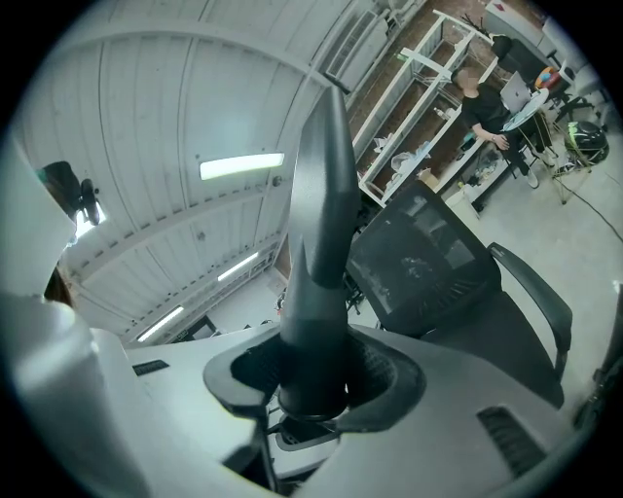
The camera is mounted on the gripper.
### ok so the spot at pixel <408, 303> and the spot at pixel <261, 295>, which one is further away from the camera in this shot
The spot at pixel <261, 295> is more distant.

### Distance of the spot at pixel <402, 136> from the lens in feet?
Estimated at 5.9 feet.

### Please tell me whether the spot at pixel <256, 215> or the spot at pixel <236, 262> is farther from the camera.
The spot at pixel <236, 262>, it's more distant.

